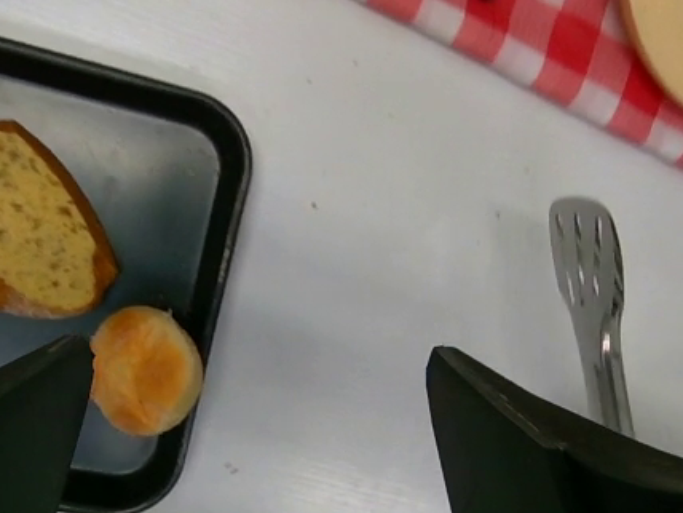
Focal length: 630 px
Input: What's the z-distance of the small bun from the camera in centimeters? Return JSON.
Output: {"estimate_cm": 30.5}
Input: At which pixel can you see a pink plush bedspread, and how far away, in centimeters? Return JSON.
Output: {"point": null, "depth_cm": null}
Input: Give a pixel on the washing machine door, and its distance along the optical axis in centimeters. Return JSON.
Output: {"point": null, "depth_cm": null}
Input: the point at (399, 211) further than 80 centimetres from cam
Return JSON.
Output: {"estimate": false}
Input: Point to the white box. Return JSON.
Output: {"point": null}
